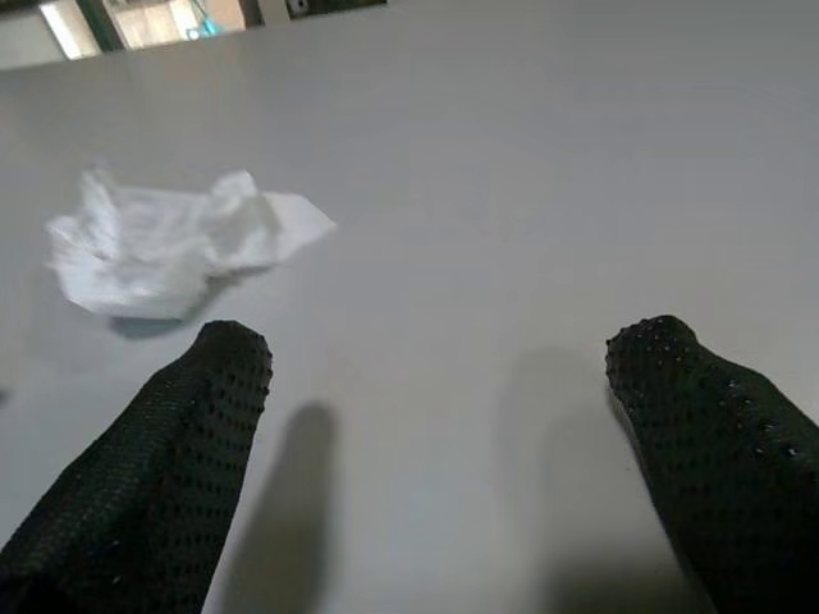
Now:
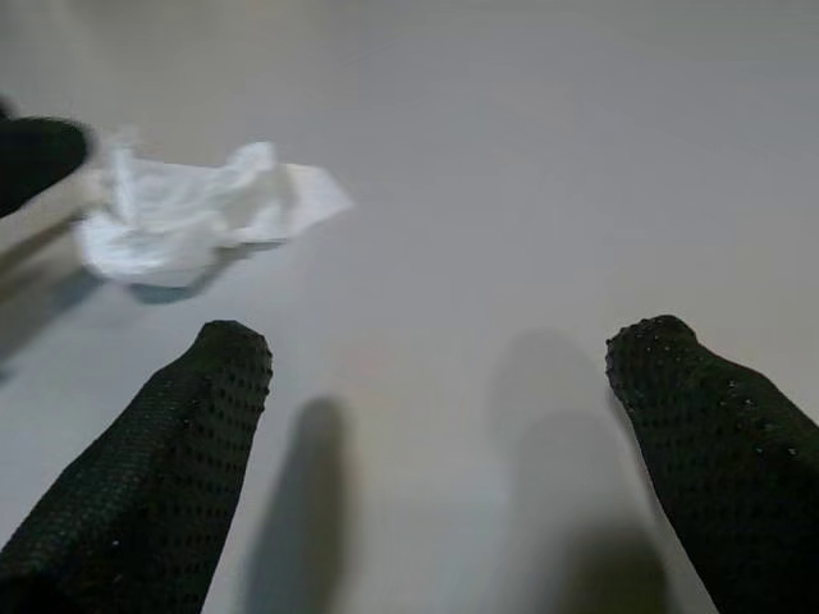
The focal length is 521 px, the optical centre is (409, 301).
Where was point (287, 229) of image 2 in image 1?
[275, 253]
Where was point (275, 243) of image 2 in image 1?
[264, 268]
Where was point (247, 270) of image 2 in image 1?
[235, 298]
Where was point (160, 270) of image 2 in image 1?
[150, 300]
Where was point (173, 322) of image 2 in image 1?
[162, 355]
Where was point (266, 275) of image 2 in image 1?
[256, 301]
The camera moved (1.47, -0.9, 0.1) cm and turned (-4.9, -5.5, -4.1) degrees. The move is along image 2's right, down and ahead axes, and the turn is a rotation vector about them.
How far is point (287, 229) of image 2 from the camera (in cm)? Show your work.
Match in image 1: (275, 253)
Lens distortion: small
Without the rotation = (275, 253) rotated by (4.9, 5.5, 4.1) degrees = (331, 201)
Shift in x = 331 − 287 = 44 px
Pixels from centre = 331 − 409 = -78 px
Depth = (focal length × move right − pixels from centre × move ahead) / shift = (521 × 1.47 − (-78) × 0.1) / 44 = (765.87 − (-7.8)) / 44 = 773.67 / 44 = 17.6 cm
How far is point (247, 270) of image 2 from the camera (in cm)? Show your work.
Match in image 1: (235, 298)
Lens distortion: small
Without the rotation = (235, 298) rotated by (4.9, 5.5, 4.1) degrees = (290, 244)
Shift in x = 290 − 247 = 43 px
Pixels from centre = 290 − 409 = -119 px
Depth = (focal length × move right − pixels from centre × move ahead) / shift = (521 × 1.47 − (-119) × 0.1) / 43 = (765.87 − (-11.9)) / 43 = 777.77 / 43 = 18.1 cm
